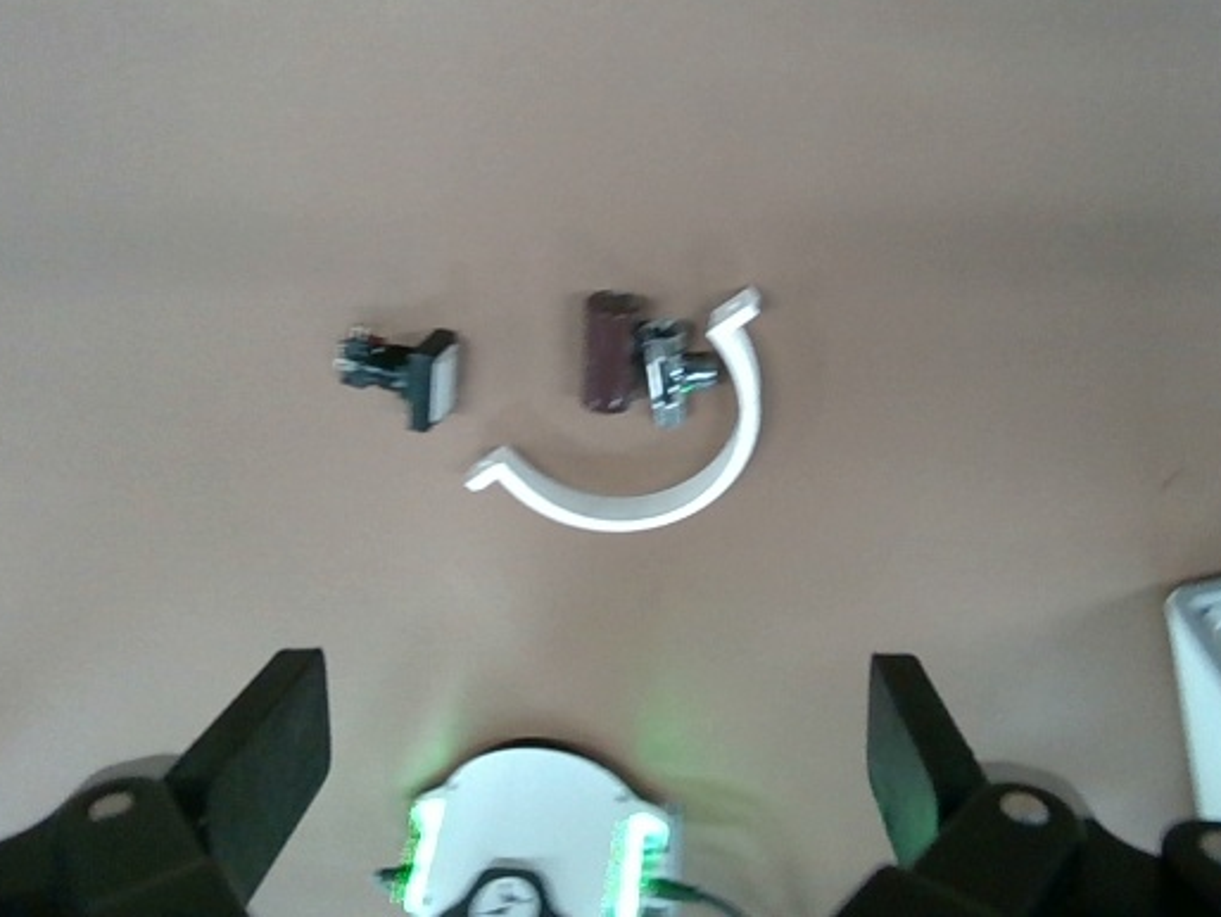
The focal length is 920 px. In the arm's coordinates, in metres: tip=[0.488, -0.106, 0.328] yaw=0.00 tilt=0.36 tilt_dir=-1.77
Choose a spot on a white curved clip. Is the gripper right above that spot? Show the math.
White curved clip: at (654, 511)
Where the gripper would land: (682, 196)
Error right in the picture ~ -0.016 m
Error up in the picture ~ -0.186 m
Picture right, in the arm's axes = (cos(yaw), sin(yaw)) = (cos(0.00), sin(0.00)) = (1.000, 0.000)
Picture up, in the arm's axes = (-sin(yaw), cos(yaw)) = (0.000, 1.000)
Move = error right * picture right + error up * picture up = -0.016 * (1.000, 0.000) + (-0.186) * (0.000, 1.000) = (-0.016, -0.186) m
Target = tip + move = (0.488, -0.106) + (-0.016, -0.186) = (0.472, -0.292) m
Length of the move = sqrt((-0.016)**2 + (-0.186)**2) = 0.187 m
Lined up (within 0.02 m)? 0.187 >= 0.02, so no
